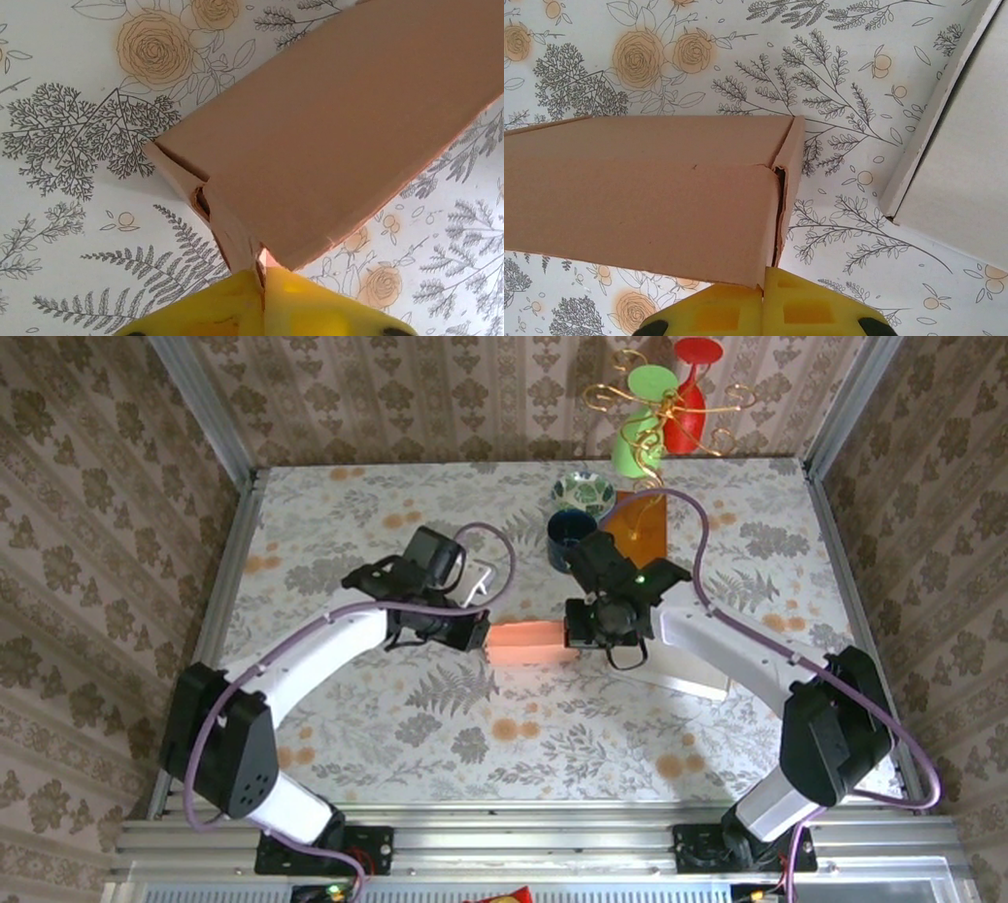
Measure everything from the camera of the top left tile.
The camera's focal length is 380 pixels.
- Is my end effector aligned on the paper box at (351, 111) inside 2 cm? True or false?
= False.
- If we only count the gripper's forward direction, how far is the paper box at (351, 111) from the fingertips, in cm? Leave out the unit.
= 3.4
